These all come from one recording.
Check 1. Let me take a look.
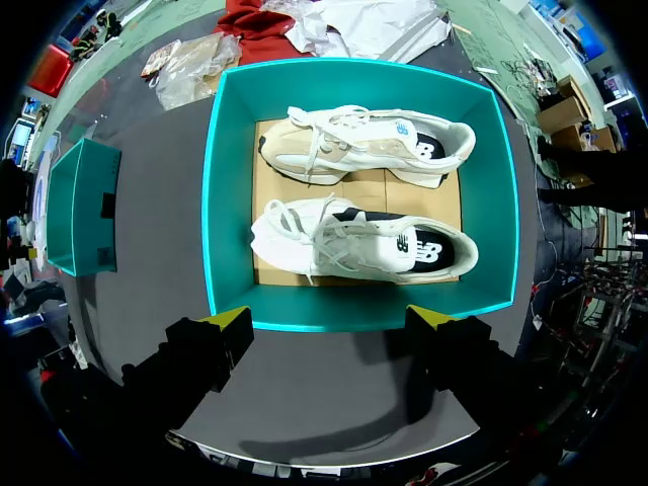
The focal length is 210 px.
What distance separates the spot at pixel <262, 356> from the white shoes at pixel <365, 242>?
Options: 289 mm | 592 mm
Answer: 289 mm
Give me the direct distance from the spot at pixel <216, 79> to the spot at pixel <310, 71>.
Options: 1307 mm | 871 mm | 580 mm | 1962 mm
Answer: 1307 mm
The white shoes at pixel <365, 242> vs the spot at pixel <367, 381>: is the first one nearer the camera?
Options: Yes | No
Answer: Yes
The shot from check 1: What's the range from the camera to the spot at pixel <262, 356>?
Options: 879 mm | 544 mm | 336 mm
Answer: 336 mm
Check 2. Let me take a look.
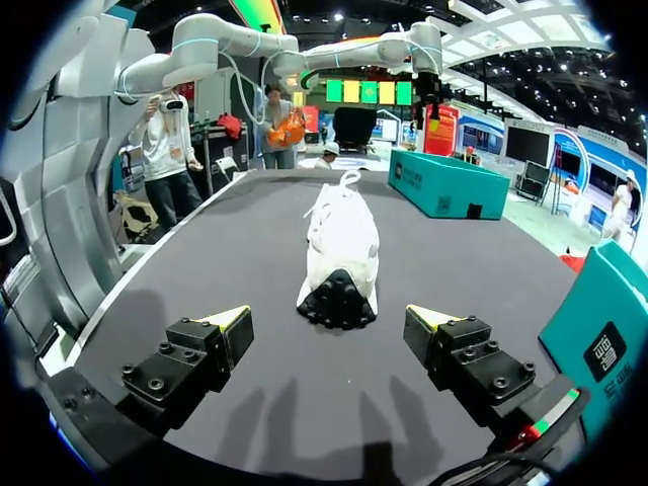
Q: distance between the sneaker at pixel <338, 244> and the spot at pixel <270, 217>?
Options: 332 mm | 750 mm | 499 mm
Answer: 332 mm
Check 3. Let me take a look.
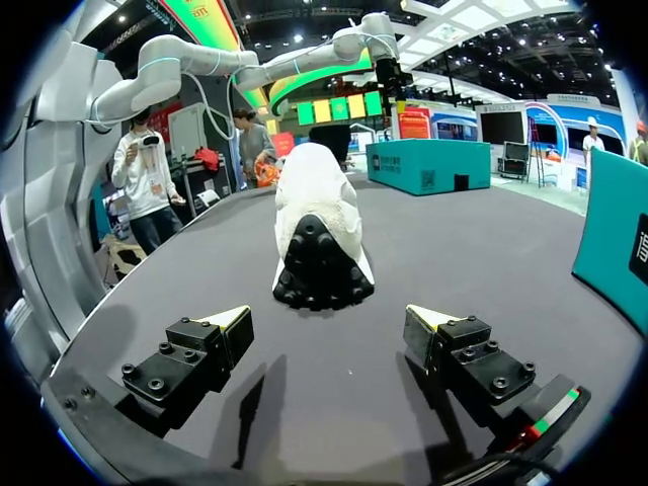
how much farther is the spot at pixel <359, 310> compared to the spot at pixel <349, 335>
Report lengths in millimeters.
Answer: 24 mm
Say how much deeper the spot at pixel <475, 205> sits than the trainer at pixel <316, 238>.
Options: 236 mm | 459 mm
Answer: 236 mm
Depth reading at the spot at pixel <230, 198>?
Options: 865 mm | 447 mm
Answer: 865 mm
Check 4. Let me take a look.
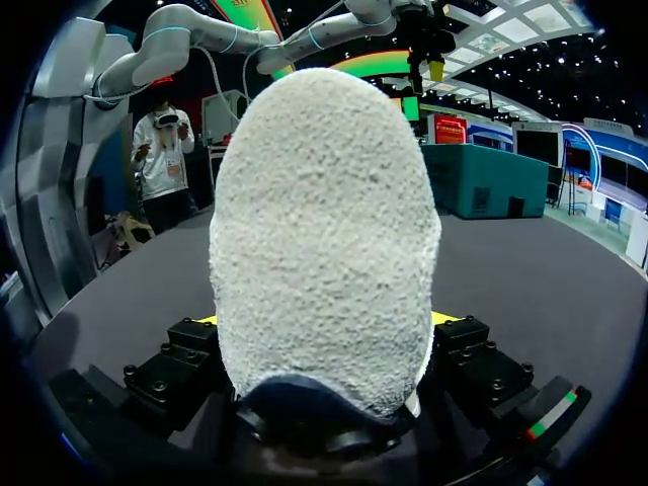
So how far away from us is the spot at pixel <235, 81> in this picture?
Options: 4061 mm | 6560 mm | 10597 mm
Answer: 4061 mm
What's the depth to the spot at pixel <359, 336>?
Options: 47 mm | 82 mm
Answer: 47 mm
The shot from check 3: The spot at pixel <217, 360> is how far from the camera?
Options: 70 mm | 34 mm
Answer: 70 mm
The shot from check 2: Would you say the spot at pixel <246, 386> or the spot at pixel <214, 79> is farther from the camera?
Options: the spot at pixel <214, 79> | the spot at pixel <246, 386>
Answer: the spot at pixel <214, 79>
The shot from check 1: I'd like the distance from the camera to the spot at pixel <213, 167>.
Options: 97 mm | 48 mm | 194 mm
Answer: 194 mm
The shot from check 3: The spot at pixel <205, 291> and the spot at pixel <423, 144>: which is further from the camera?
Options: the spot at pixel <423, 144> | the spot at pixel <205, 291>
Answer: the spot at pixel <423, 144>
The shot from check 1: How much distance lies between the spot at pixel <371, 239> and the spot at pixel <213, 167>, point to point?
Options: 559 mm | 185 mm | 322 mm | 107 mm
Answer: 185 mm
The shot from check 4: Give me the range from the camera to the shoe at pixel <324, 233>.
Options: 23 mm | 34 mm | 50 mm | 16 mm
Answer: 50 mm
